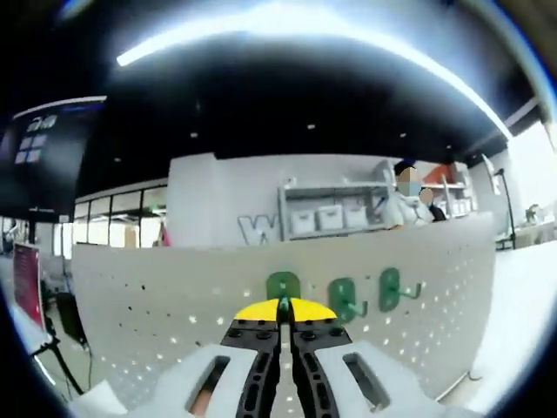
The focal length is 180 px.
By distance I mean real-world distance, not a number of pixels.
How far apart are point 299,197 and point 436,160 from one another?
349.4cm

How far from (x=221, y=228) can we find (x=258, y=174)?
99.0 cm

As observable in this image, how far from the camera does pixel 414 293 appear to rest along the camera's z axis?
5.55 inches

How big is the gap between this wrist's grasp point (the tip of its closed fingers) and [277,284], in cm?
0.3

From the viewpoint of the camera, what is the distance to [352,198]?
278.6 cm

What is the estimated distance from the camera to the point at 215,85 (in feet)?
5.118

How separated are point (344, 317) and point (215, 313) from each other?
0.108 meters

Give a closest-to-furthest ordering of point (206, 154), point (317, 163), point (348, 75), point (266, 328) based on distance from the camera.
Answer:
point (266, 328) < point (348, 75) < point (206, 154) < point (317, 163)

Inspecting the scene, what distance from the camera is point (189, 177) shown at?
2552mm

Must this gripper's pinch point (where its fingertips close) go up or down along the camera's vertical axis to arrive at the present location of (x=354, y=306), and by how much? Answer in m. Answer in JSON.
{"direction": "down", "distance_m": 0.030}

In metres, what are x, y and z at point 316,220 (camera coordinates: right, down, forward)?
(0.410, 0.090, 2.147)

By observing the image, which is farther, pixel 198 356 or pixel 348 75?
pixel 348 75

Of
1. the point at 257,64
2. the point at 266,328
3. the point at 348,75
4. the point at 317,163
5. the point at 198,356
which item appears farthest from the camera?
the point at 317,163

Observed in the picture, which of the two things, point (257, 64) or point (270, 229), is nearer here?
point (257, 64)

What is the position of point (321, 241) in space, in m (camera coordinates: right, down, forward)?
(0.032, 0.023, 0.146)

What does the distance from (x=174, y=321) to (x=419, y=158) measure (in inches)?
172.73

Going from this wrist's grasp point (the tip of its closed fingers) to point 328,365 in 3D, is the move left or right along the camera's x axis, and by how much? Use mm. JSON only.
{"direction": "right", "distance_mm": 18}

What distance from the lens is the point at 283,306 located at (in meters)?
0.112

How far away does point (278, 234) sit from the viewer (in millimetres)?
2669

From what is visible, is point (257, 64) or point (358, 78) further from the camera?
point (358, 78)

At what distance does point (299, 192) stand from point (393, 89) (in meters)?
1.904

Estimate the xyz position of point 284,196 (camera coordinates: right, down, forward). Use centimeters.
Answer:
(3.2, -19.0, 210.9)

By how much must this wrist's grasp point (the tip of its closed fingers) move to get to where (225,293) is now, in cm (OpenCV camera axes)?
(-4.2, 1.3, 0.9)

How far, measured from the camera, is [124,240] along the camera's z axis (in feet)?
9.417

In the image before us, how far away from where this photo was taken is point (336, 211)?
6.852ft

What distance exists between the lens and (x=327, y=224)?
2.081m

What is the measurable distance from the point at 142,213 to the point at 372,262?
13.704 feet
